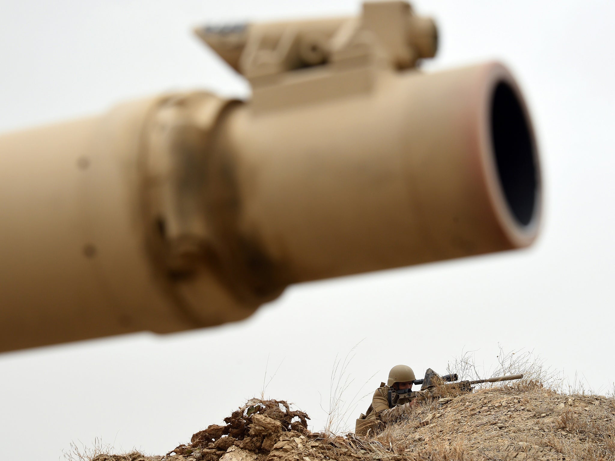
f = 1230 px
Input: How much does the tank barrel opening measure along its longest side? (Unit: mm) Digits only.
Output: 120
